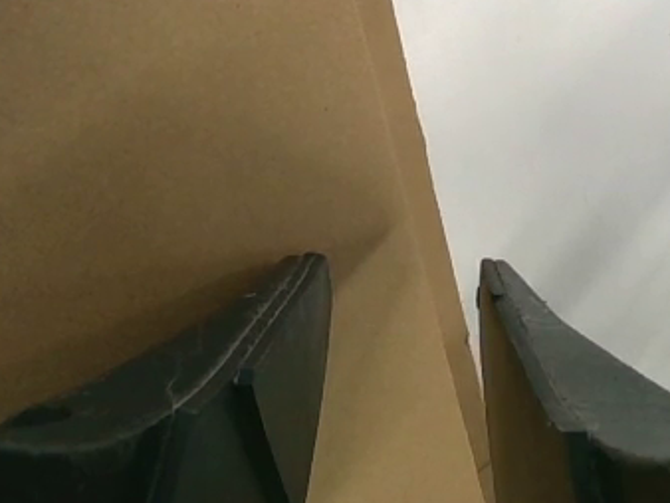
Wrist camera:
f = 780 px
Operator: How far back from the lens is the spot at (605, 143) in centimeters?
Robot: 32.7 centimetres.
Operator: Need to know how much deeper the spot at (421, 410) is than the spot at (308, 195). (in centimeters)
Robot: 3.2 centimetres.
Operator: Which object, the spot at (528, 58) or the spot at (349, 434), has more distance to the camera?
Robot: The spot at (528, 58).
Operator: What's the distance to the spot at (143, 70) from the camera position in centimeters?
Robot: 12.5 centimetres.
